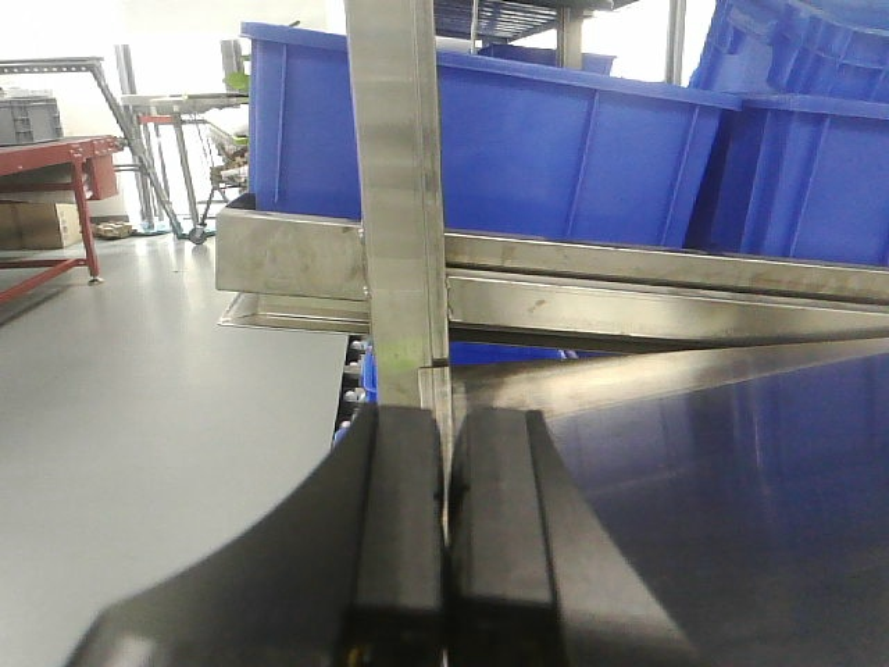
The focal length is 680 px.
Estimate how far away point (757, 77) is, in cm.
70.8
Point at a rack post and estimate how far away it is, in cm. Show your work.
Location: (396, 209)
Edge pixels: (362, 225), (441, 220)
Apparent size = sqrt((441 - 362)^2 + (225 - 220)^2) = 79 px
Real size: about 6.0 cm
Depth = focal length * real size / apparent size = 680 * 6.0 / 79 = 51.6 cm
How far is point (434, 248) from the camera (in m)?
0.522
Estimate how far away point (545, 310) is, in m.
0.557
